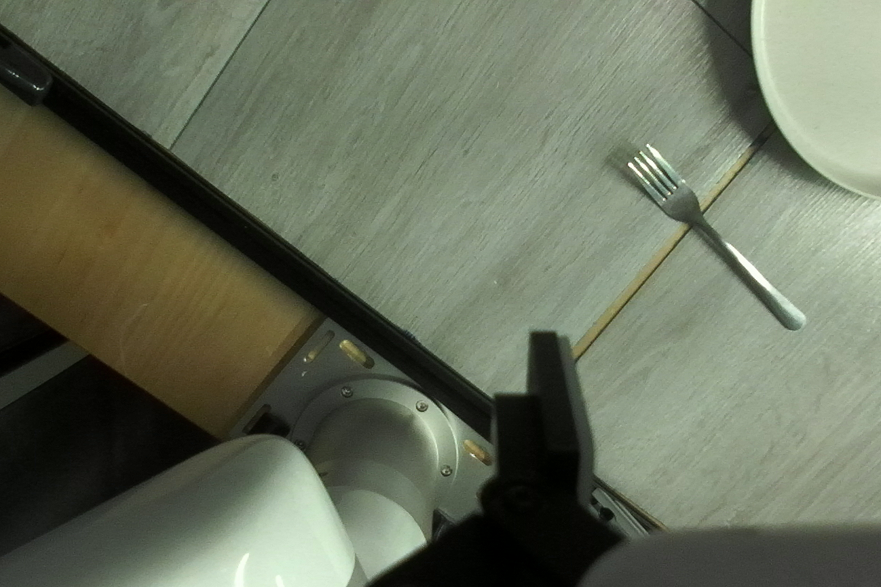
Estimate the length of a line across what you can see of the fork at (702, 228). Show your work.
Physical size ≈ 17.4 cm
Opposite edges: (637, 155), (793, 330)
Size in pixels = √((793 − 637)² + (330 − 155)²) = 234 px
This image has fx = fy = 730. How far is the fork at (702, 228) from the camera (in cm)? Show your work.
Distance = focal length × physical size / size in pixels = 730 × 17.4 / 234 = 54.3 cm
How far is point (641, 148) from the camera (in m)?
0.51
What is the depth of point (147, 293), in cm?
52.6
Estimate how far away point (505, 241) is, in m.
0.52
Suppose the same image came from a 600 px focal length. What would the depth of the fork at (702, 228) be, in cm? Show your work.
Distance = focal length × physical size / size in pixels = 600 × 17.4 / 234 = 44.6 cm
